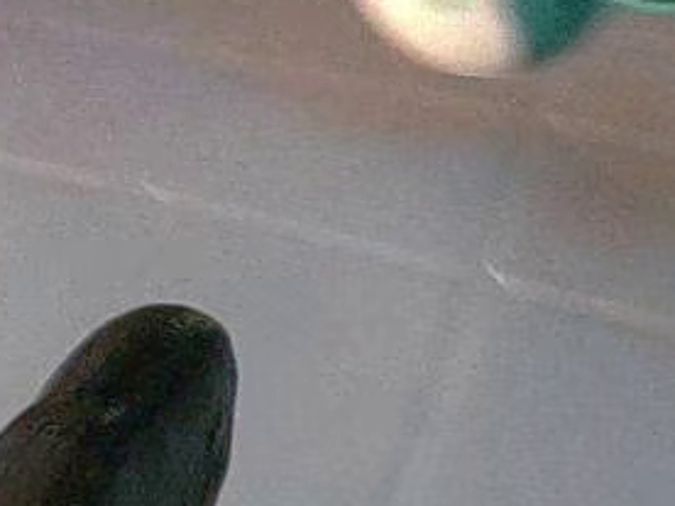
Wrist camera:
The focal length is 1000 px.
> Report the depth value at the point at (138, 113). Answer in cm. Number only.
36.2
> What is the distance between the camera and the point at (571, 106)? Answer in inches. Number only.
14.2
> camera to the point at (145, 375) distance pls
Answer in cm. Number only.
8.3
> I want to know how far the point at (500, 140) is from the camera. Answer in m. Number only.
0.334
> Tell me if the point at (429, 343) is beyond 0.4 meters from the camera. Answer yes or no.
No
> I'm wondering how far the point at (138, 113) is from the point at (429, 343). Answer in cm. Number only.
16.8
